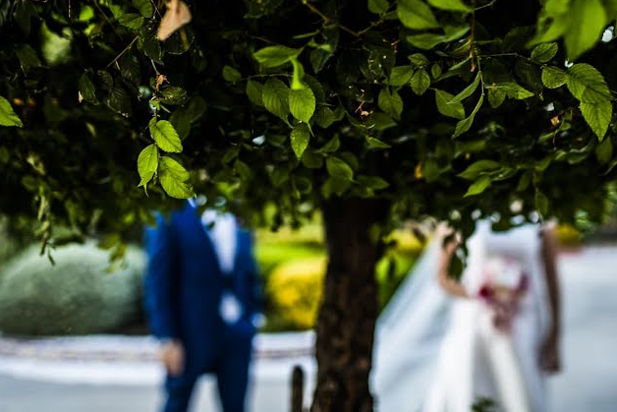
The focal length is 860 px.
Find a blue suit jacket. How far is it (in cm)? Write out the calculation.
Position in the image: (196, 283)
Opposite edges: (176, 212), (211, 354)
Size in pixels = √((211 − 176)² + (354 − 212)²) = 146 px
Actual size ≈ 69.0 cm
Depth = focal length × actual size ÷ size in pixels = 860 × 69.0 ÷ 146 = 406.4 cm
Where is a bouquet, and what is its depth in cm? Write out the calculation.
Position in the image: (503, 290)
Opposite edges: (500, 330), (505, 260)
Size in pixels = √((505 − 500)² + (330 − 260)²) = 70 px
Actual size ≈ 34.1 cm
Depth = focal length × actual size ÷ size in pixels = 860 × 34.1 ÷ 70 = 418.9 cm
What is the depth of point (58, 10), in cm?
210.2
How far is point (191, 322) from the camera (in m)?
4.032
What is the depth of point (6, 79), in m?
2.079
